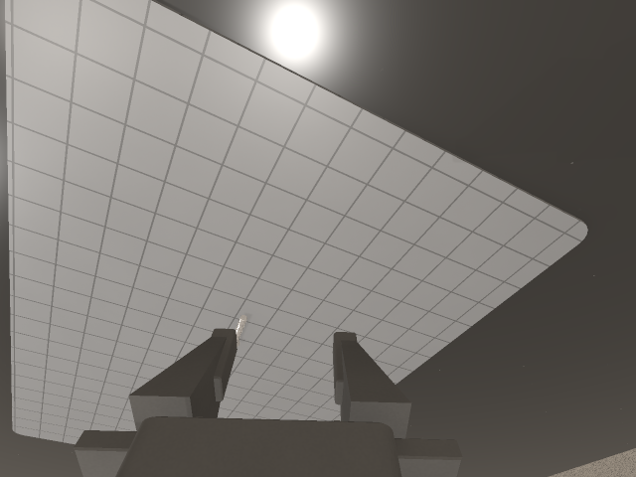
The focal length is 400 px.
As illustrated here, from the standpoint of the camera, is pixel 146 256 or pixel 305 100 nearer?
pixel 305 100

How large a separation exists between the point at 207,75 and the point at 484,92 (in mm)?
144

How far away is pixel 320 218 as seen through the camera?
0.263 meters

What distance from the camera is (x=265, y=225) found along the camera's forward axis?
0.879ft

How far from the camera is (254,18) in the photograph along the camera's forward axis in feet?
0.613

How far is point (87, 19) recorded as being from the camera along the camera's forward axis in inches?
7.29

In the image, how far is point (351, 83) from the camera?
207mm

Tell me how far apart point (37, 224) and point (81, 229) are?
2.9cm

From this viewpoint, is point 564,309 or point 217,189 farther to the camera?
point 564,309

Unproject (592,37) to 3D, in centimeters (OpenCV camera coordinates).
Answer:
(13.2, -9.6, 19.1)

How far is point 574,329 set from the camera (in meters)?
0.348

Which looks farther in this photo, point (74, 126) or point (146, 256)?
point (146, 256)

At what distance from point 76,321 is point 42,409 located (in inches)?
7.96

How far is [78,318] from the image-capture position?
340mm

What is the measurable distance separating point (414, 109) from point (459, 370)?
0.283m

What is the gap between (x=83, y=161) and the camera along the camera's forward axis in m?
0.236

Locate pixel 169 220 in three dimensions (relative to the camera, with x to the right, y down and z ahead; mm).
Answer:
(-99, -12, 266)
